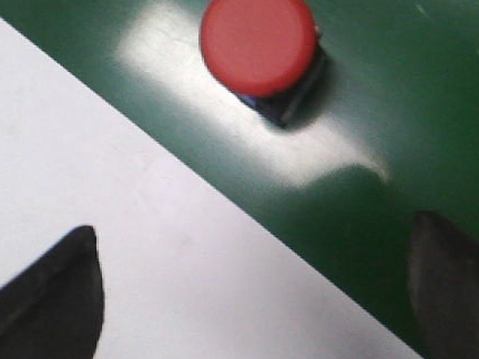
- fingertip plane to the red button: 5.5 centimetres
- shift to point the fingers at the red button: Left: 0.1 centimetres, up: 3.7 centimetres
